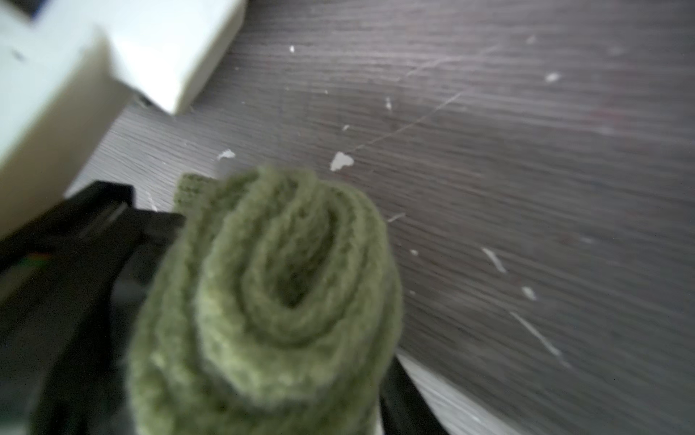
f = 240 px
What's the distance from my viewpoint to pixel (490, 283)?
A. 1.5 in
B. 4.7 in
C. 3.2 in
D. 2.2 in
C
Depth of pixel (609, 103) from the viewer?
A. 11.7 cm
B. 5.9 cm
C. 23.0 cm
B
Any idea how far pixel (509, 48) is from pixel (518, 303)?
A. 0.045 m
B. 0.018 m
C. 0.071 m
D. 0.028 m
C
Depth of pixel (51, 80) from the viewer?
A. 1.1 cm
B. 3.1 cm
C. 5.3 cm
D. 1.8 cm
C
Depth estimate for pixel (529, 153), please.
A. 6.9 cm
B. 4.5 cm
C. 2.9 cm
A
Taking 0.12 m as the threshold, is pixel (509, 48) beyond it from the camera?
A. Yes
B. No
B
